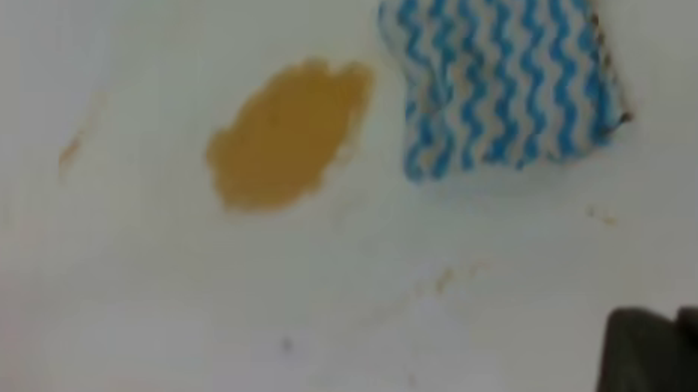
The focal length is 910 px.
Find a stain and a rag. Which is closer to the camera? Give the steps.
Stain: at (287, 134), depth ≈ 45.4 cm
Rag: at (508, 68), depth ≈ 38.0 cm
Depths: 38.0 < 45.4
Answer: rag
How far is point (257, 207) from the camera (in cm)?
44.3
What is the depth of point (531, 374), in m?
0.336
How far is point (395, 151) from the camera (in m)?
0.413
